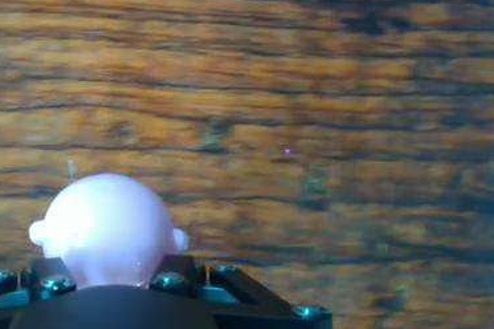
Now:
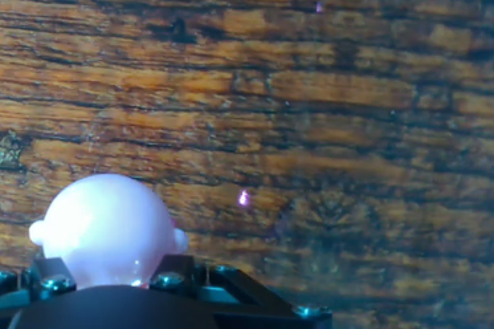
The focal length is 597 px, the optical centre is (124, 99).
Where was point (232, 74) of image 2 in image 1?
[416, 62]
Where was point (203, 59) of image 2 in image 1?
[390, 48]
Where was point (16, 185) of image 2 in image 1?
[217, 165]
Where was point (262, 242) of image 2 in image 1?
[434, 208]
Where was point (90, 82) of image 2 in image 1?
[287, 72]
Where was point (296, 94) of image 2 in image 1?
[470, 78]
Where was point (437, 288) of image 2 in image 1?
out of view
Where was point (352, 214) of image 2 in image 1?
out of view
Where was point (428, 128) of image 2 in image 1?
out of view
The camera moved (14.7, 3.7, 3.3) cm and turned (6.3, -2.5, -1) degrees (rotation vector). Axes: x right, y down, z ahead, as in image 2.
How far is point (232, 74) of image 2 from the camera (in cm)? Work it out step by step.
Match in image 1: (416, 62)
Lens distortion: small
Without the rotation = (416, 62) rotated by (-6.3, 2.5, 1) degrees = (449, 133)
Parallax in x = 449 - 232 = 217 px
Pixels from centre = 449 - 124 = 325 px
Depth = (focal length * move right - pixels from centre * move ahead) / parallax = (597 * 14.7 - 325 * 3.3) / 217 = (8775.9 - 1072.5) / 217 = 7703.4 / 217 = 35.5 cm
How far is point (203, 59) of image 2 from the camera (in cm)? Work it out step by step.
Match in image 1: (390, 48)
Lens distortion: small
Without the rotation = (390, 48) rotated by (-6.3, 2.5, 1) degrees = (421, 118)
Parallax in x = 421 - 203 = 218 px
Pixels from centre = 421 - 124 = 297 px
Depth = (focal length * move right - pixels from centre * move ahead) / parallax = (597 * 14.7 - 297 * 3.3) / 218 = (8775.9 - 980.1) / 218 = 7795.8 / 218 = 35.8 cm
